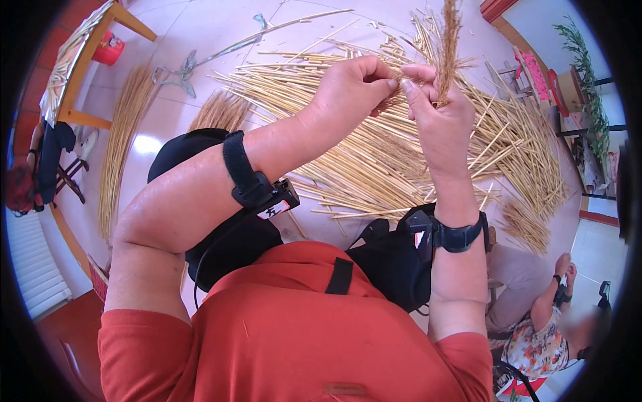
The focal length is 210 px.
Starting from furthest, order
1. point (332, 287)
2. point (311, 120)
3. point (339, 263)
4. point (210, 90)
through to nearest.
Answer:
point (210, 90)
point (339, 263)
point (332, 287)
point (311, 120)

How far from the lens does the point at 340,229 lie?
657mm

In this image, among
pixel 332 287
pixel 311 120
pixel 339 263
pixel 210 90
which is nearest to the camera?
pixel 311 120

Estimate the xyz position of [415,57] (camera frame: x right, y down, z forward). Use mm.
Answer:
(365, -518, 605)

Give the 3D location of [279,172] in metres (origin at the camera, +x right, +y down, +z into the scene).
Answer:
(-0.038, -0.018, 0.190)

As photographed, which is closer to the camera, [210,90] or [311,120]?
[311,120]

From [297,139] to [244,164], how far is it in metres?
0.053

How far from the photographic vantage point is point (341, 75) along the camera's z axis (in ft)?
0.553

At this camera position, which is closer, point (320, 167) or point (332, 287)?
point (332, 287)

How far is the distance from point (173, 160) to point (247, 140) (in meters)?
0.135

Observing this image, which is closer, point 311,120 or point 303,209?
point 311,120

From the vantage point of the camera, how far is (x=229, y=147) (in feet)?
0.561

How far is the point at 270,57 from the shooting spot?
60.4 centimetres

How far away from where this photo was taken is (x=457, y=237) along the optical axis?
207 mm

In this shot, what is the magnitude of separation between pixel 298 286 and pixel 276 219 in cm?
42.0

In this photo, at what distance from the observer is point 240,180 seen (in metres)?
0.176

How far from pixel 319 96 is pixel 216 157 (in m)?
0.111

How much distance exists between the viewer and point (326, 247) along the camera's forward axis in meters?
0.376

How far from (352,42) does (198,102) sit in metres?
0.612

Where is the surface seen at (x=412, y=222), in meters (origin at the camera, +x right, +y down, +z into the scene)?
(0.116, 0.039, 0.239)

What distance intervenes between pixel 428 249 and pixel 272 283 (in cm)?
21.3

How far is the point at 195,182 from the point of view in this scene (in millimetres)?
161

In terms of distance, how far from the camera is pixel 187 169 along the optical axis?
162mm
